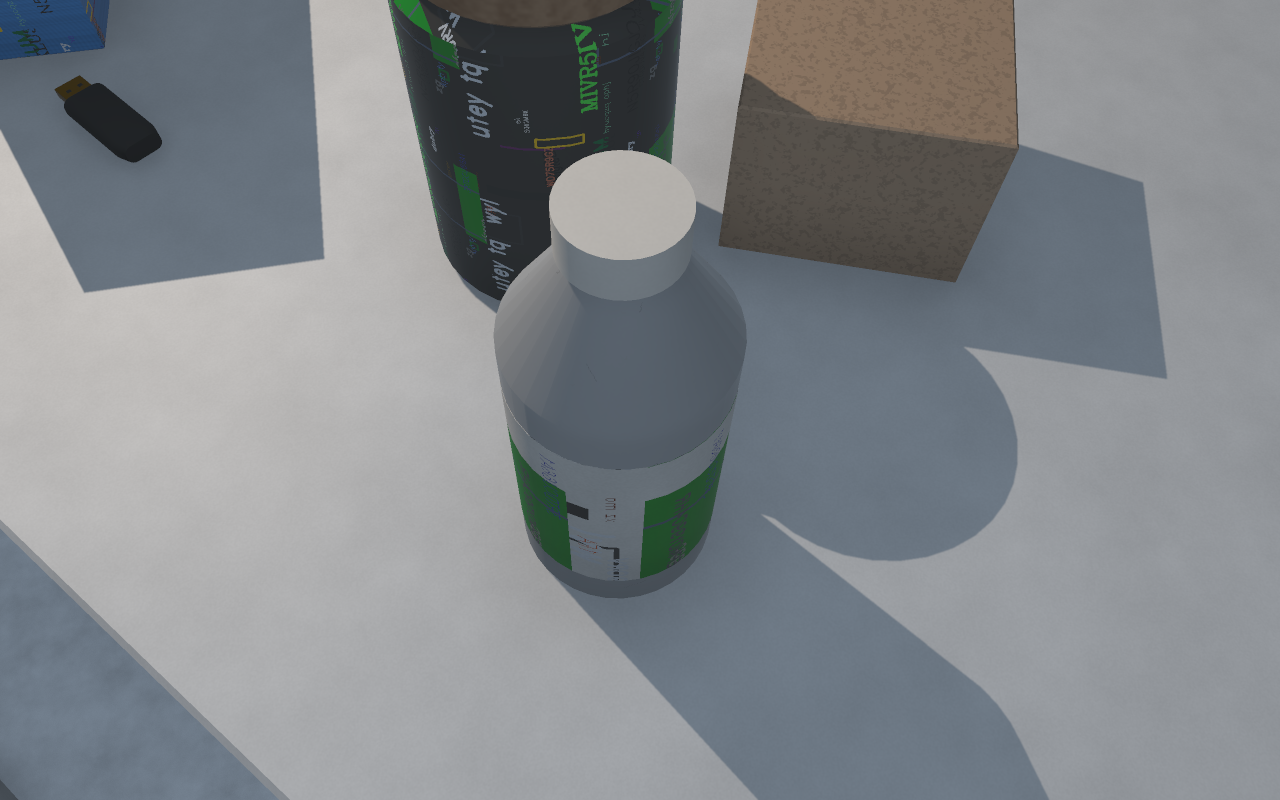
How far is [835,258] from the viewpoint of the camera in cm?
37.7

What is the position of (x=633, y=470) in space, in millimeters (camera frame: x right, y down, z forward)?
(-2, 17, 235)

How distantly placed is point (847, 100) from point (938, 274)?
0.08 metres

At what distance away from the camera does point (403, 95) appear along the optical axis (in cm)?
42.4

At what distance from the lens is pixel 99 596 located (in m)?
0.30

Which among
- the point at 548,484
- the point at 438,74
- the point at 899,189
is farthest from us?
the point at 899,189

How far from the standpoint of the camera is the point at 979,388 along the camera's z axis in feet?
1.16

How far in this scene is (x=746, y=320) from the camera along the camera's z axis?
1.200 ft

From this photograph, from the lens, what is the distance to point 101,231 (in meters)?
0.38

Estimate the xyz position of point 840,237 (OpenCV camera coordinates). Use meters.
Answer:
(0.074, -0.060, 0.367)

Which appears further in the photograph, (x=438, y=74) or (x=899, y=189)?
(x=899, y=189)

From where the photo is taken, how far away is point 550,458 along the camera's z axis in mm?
240

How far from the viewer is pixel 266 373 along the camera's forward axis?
34.8 centimetres

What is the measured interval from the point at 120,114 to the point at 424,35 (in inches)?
7.86

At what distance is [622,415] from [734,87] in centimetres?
25.8

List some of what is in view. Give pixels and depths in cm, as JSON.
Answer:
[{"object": "box", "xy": [873, 132], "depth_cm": 32.3}]

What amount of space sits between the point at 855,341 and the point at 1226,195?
0.587 ft
